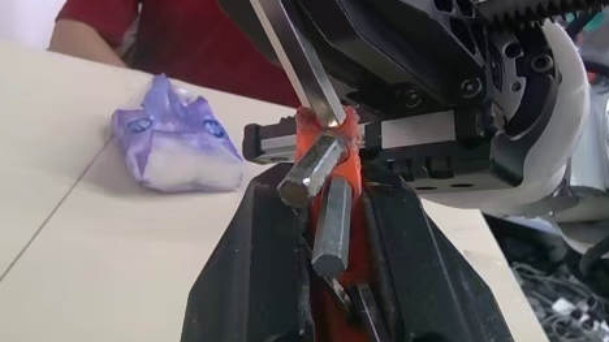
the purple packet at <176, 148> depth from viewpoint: 42.5 centimeters
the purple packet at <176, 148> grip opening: 8.8 centimeters
